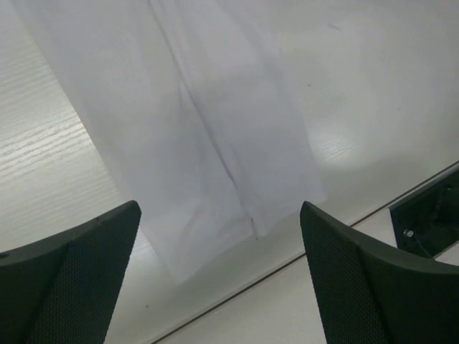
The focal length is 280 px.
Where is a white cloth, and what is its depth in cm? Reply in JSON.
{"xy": [196, 129], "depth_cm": 29.2}
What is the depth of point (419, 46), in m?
0.362
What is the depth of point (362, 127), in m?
0.356
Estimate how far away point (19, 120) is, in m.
0.243
